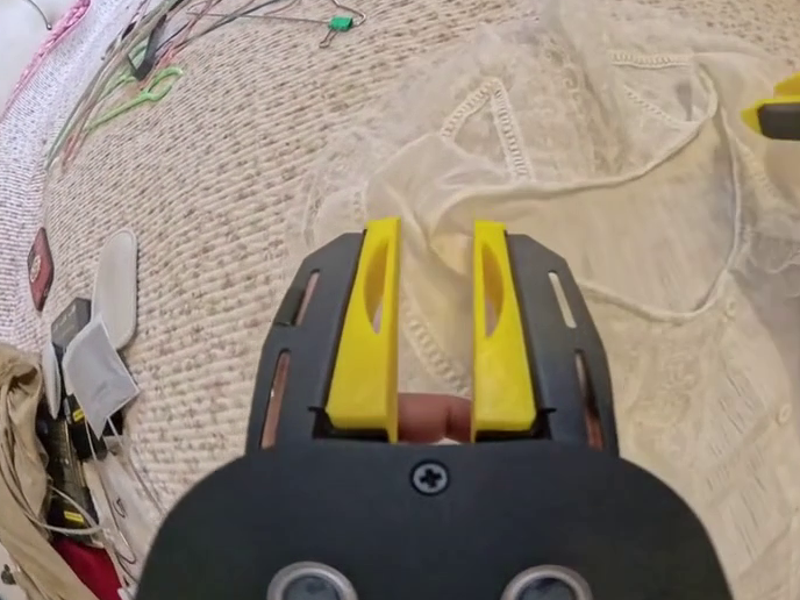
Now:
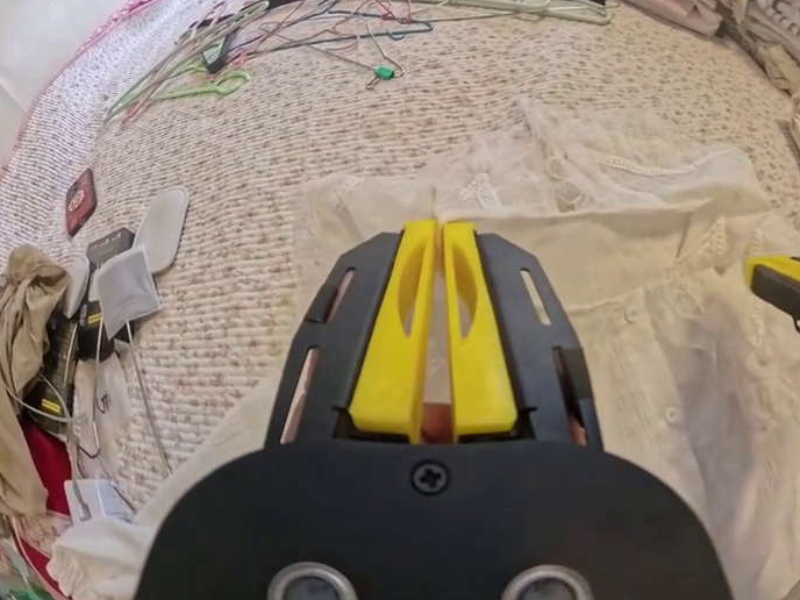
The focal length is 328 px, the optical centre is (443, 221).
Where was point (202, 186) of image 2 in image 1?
[148, 222]
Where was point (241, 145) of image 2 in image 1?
[181, 158]
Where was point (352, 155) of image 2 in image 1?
[319, 138]
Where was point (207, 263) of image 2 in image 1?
[171, 325]
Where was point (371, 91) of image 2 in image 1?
[327, 49]
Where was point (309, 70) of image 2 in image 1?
[248, 43]
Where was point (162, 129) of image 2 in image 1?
[99, 161]
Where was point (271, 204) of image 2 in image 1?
[227, 230]
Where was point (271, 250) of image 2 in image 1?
[240, 296]
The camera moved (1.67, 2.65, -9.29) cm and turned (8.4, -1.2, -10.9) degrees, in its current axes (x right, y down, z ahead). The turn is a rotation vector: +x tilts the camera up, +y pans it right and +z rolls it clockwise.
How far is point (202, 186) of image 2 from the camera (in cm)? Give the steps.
Same point in image 1: (148, 222)
Lens distortion: too large to triangulate
Depth by eye ≈ 35.1 cm
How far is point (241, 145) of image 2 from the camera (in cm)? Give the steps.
Same point in image 1: (181, 158)
Lens distortion: too large to triangulate
Depth by eye ≈ 37.7 cm
